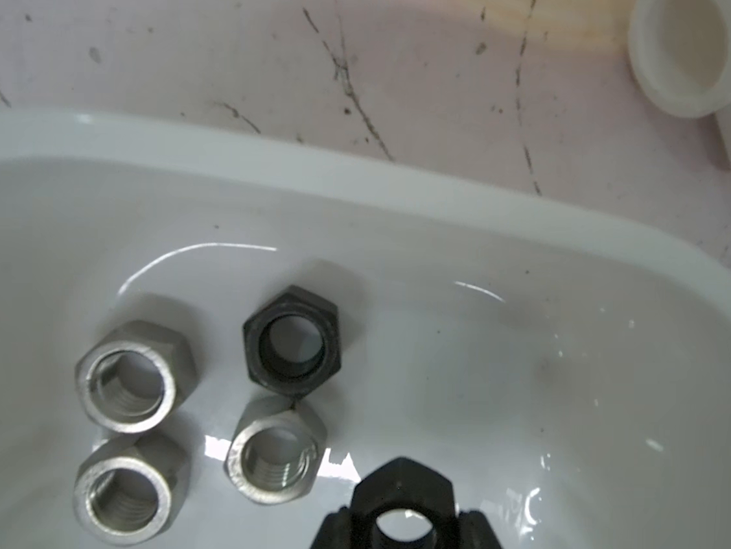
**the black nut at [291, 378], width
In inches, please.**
0.9 inches

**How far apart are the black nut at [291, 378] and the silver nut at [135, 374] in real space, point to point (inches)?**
1.6 inches

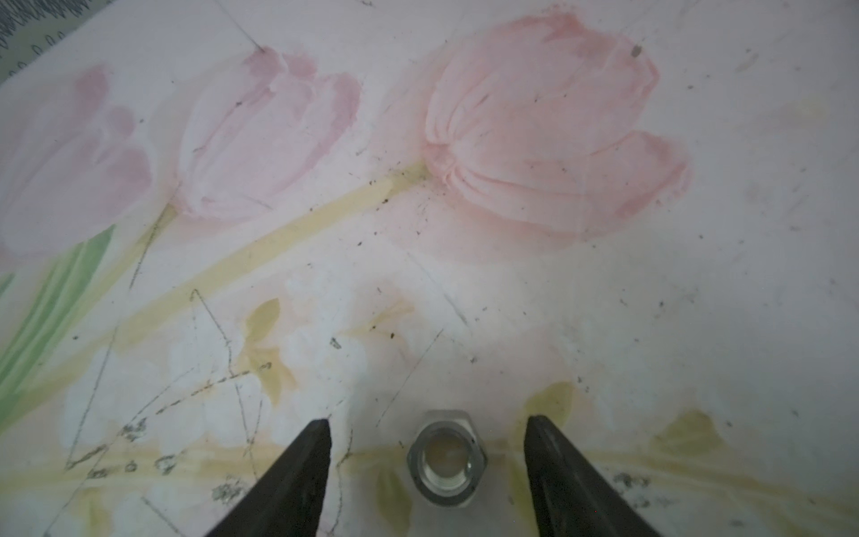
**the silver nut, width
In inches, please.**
0.9 inches

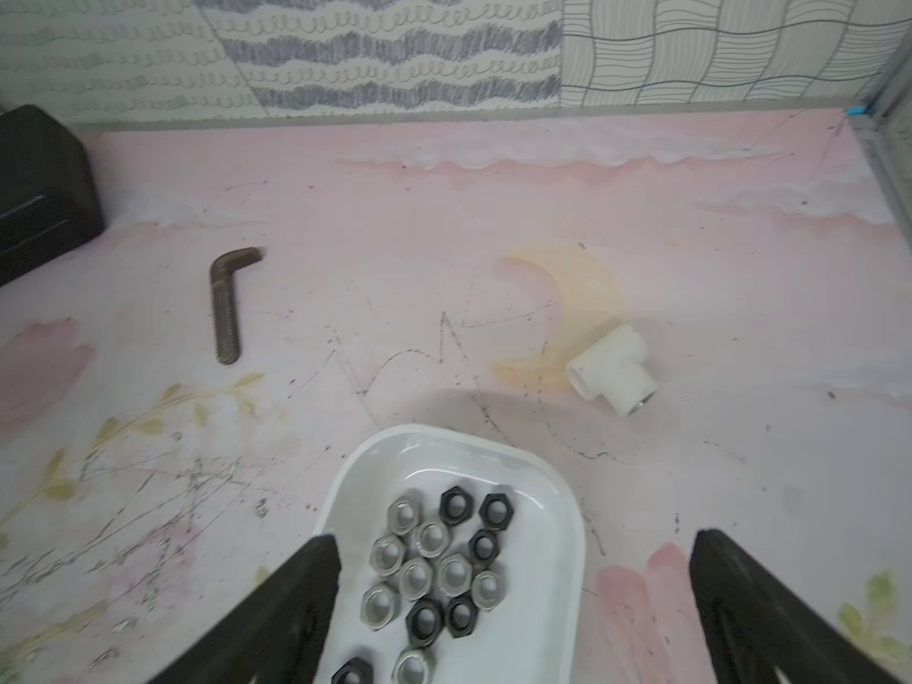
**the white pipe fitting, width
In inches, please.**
2.7 inches

